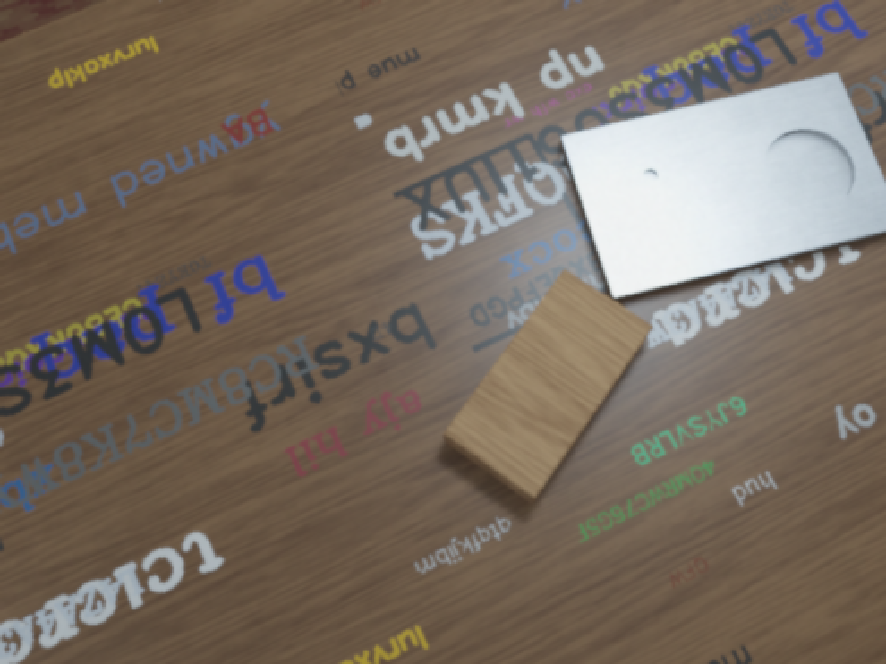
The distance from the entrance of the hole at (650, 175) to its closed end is 3 millimeters.
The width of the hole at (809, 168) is 44 millimeters.
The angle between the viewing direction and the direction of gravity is 18 degrees.
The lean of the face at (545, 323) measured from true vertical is 90 degrees.
